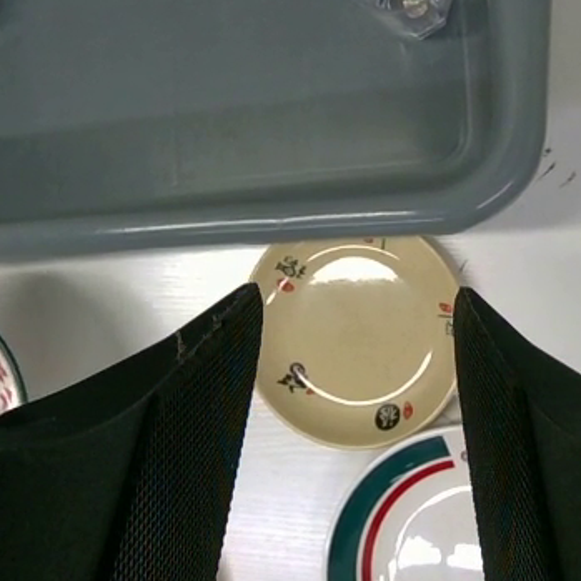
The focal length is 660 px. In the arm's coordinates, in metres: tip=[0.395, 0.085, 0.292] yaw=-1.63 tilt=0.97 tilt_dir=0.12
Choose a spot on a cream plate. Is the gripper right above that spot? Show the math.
Cream plate: pixel (357, 362)
Going straight down, the gripper lands at: (485, 279)
Offset right in the image: about -0.084 m
Offset up in the image: about -0.054 m
Image right, in the arm's axes = (cos(yaw), sin(yaw)) = (cos(-1.63), sin(-1.63)) = (-0.059, -0.998)
Image up, in the arm's axes = (-sin(yaw), cos(yaw)) = (0.998, -0.059)
Move = offset right * image right + offset up * image up = -0.084 * (-0.059, -0.998) + (-0.054) * (0.998, -0.059) = (-0.049, 0.087) m
Goal = tip + move = (0.395, 0.085) + (-0.049, 0.087) = (0.346, 0.172) m
Length of the move = sqrt((-0.049)^2 + 0.087^2) = 0.100 m
Lined up (within 0.02 m)? 0.100 >= 0.02, so no
